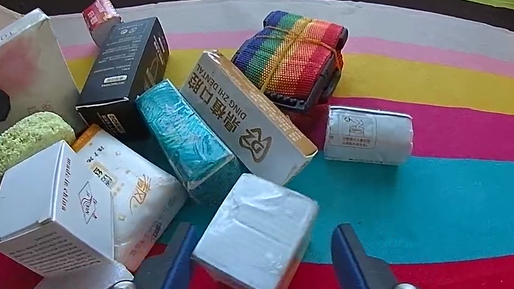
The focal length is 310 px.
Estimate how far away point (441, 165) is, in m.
0.17
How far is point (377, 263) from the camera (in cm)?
9.0
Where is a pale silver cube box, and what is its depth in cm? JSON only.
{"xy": [259, 243], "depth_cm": 11.4}
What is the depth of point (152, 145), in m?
0.18
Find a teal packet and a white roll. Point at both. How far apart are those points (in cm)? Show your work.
Teal packet: pixel (189, 138), depth ≈ 14.8 cm
White roll: pixel (370, 135), depth ≈ 14.9 cm
Offset across the image ≈ 9.0 cm
Depth offset = 14.9 − 14.8 = 0.1 cm
Straight-line distance = √(offset across the image² + depth offset²) = √(9.0² + 0.1²) = 9.0 cm
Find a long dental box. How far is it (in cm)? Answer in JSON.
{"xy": [249, 123], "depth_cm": 15.1}
